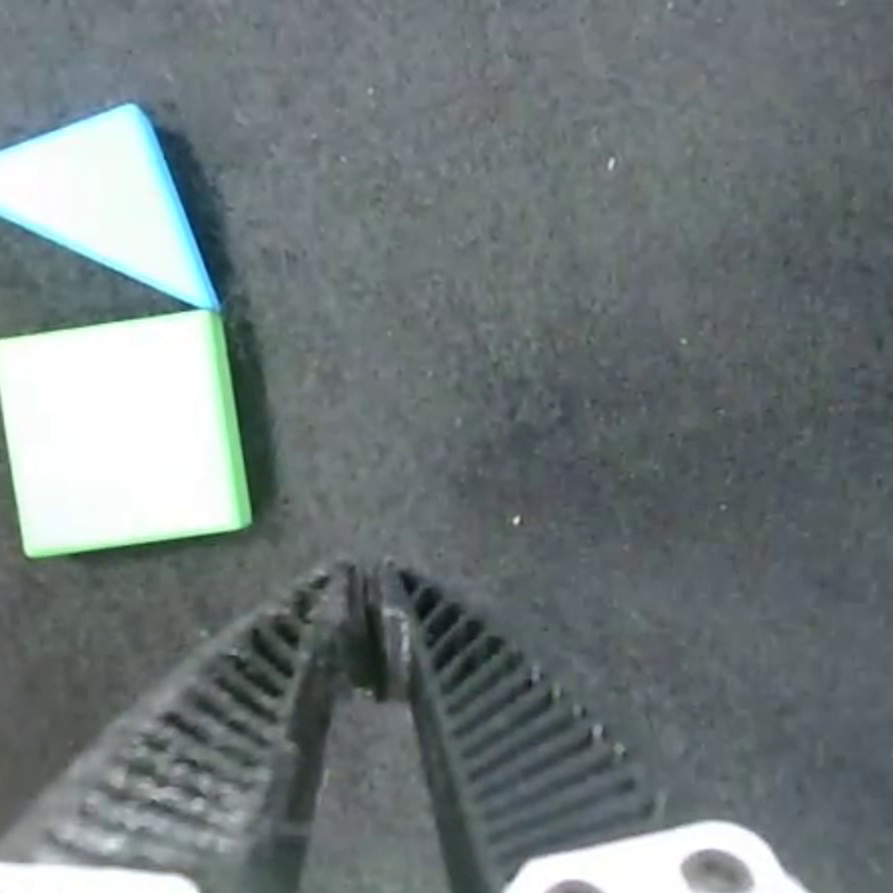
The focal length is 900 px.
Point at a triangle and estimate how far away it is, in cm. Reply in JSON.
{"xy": [84, 190], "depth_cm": 14.1}
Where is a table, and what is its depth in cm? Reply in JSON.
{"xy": [712, 302], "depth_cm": 14.6}
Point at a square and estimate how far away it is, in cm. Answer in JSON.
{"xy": [122, 430], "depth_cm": 14.3}
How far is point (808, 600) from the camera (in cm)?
14.8
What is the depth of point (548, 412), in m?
0.148
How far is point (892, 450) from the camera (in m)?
0.146
